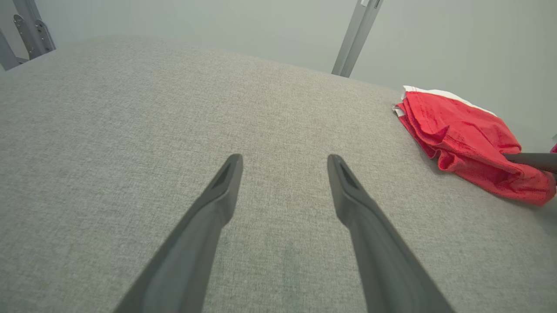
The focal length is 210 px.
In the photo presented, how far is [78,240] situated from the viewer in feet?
0.406

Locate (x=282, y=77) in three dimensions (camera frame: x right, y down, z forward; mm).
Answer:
(7, -115, 327)

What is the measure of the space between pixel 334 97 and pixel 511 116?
1051 mm

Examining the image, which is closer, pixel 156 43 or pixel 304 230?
pixel 304 230

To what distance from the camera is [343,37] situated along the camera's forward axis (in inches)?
25.19

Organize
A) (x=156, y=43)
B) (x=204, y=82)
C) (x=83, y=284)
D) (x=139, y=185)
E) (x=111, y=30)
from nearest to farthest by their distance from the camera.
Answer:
1. (x=83, y=284)
2. (x=139, y=185)
3. (x=204, y=82)
4. (x=156, y=43)
5. (x=111, y=30)

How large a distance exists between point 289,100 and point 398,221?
0.180m

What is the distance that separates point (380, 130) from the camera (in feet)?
0.872

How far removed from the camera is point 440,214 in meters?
0.190

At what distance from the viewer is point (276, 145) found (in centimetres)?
20.8

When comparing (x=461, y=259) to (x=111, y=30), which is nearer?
(x=461, y=259)

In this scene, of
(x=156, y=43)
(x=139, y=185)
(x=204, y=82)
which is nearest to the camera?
(x=139, y=185)

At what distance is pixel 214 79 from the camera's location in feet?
0.905

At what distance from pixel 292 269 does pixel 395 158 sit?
16.4cm

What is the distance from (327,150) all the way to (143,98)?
0.197 metres

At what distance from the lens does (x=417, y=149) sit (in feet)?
0.826

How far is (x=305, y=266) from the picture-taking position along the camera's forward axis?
0.461 feet

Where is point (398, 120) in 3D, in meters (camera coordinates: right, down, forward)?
(0.167, -0.045, 0.295)

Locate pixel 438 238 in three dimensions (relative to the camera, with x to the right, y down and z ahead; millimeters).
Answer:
(132, 70, 173)

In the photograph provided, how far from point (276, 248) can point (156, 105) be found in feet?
0.589

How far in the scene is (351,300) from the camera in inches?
5.23

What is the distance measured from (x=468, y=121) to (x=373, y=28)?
494mm

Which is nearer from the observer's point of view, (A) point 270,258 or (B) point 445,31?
(A) point 270,258
